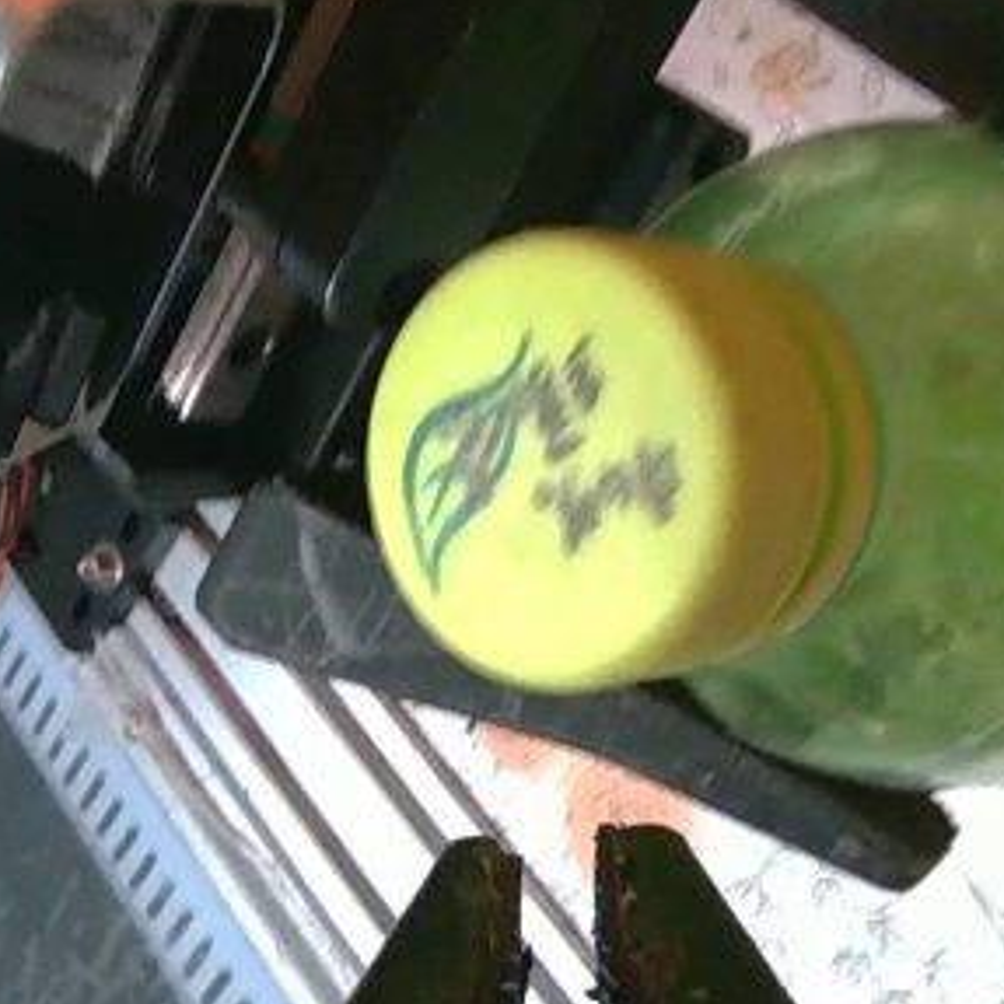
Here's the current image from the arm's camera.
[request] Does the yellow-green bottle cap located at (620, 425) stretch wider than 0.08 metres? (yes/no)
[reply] No
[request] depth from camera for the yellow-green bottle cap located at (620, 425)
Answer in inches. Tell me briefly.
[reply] The yellow-green bottle cap located at (620, 425) lies at roughly 3.2 inches from the camera.
